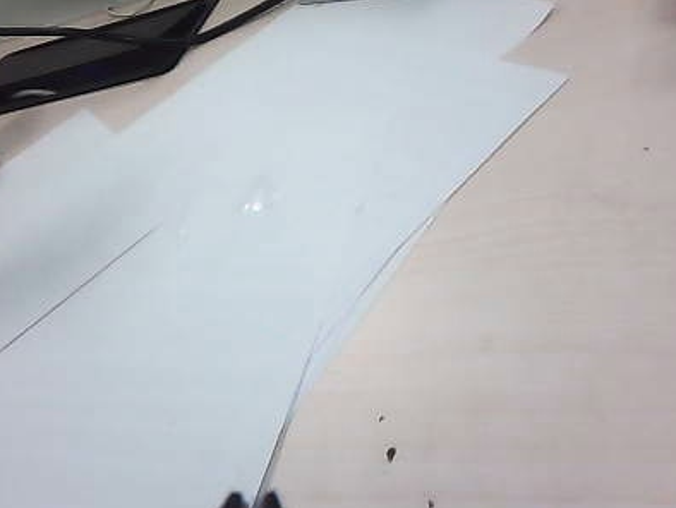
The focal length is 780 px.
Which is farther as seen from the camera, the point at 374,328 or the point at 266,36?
the point at 266,36

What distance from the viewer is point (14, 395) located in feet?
1.237

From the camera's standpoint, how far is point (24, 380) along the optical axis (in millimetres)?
382

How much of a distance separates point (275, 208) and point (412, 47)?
133 mm

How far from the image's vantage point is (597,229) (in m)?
0.297

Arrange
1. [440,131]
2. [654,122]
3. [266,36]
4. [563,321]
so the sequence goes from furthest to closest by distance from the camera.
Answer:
[266,36], [440,131], [654,122], [563,321]

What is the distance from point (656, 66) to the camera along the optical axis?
13.65 inches

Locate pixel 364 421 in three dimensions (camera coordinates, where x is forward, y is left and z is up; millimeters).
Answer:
(282, -9, -59)

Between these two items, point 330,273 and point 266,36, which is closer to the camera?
point 330,273

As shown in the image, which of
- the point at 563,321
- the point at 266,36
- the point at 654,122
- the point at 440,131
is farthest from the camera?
the point at 266,36

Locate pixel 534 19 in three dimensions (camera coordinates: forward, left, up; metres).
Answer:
(0.412, -0.105, 0.125)

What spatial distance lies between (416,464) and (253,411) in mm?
74

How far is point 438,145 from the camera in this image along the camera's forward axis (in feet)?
1.222

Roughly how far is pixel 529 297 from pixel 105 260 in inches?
9.45

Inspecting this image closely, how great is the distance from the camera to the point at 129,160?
49.5cm

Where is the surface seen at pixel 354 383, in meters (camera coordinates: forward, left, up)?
(0.296, -0.006, -0.048)

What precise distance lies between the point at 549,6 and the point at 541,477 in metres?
0.270

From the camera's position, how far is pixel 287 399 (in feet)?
0.998

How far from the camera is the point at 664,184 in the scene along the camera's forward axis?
0.979 ft

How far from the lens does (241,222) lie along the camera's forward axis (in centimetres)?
39.7

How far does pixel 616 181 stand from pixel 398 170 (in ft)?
0.336

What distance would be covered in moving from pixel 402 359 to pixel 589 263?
0.252 feet

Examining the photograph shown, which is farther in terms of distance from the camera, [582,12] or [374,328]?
[582,12]
